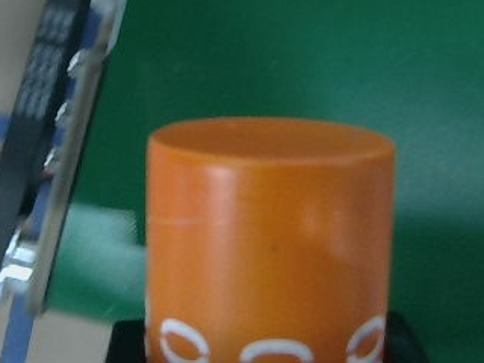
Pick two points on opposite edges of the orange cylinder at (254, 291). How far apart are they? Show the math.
Real size ≈ 4.3 cm
Opposite edges: (147, 291), (386, 291)
Size in the image = 386 − 147 = 239 px
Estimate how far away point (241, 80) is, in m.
0.19
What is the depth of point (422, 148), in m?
0.20
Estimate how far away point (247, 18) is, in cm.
19.2
